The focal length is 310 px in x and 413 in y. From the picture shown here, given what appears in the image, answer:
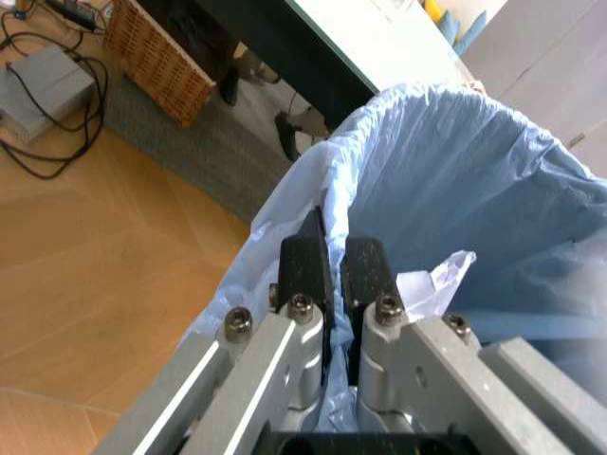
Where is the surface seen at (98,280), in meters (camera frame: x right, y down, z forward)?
(-0.516, 0.102, 0.777)

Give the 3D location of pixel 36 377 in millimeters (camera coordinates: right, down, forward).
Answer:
(-546, 235, 631)

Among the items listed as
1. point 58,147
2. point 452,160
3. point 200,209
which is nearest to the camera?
point 452,160

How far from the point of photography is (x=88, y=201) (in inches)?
33.08

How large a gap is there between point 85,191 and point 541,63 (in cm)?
183.8

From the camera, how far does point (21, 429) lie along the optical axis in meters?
0.589

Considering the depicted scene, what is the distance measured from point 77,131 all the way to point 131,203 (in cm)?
21.9

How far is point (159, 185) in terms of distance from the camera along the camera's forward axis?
1.001 metres

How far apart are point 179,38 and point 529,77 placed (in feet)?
4.939

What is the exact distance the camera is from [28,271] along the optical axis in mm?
695

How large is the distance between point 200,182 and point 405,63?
0.865 metres

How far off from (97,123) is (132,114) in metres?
0.111

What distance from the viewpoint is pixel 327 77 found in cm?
24.0

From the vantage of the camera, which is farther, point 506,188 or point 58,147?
point 58,147

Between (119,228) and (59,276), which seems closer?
(59,276)

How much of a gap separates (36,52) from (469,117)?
120.8cm

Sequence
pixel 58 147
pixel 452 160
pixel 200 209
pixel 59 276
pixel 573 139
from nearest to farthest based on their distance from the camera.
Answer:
pixel 452 160, pixel 59 276, pixel 58 147, pixel 200 209, pixel 573 139

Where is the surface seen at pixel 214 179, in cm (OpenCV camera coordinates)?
(-29.9, -12.4, 107.5)

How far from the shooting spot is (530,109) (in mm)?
1356

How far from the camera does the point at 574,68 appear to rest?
126.5cm

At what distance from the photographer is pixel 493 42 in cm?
161.5

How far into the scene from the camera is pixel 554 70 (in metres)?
1.326

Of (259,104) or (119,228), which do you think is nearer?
(119,228)
